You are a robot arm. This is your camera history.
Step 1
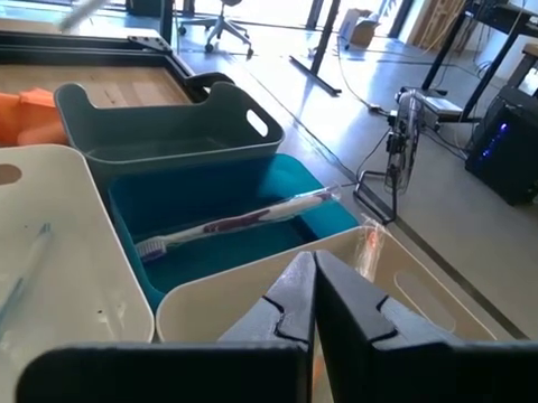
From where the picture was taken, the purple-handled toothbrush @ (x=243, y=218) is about 32.2 cm away.
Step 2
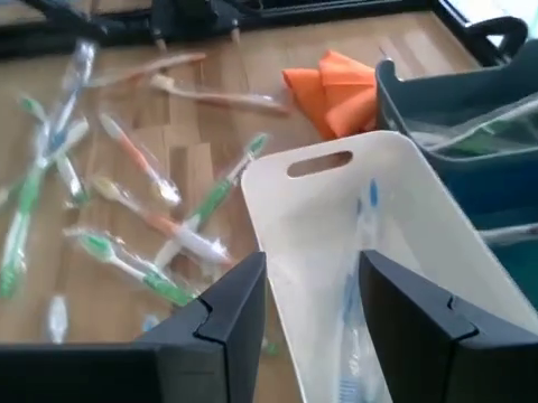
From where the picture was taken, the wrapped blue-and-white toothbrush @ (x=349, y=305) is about 27.7 cm away.
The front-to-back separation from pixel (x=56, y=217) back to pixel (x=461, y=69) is 10.5 cm.
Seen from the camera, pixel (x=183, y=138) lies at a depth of 41.0 cm.
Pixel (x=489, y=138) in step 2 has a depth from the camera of 36.0 cm.
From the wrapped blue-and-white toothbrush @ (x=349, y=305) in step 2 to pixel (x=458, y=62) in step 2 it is 37.8 cm.
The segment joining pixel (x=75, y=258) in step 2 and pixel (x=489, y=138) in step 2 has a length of 41.3 cm.
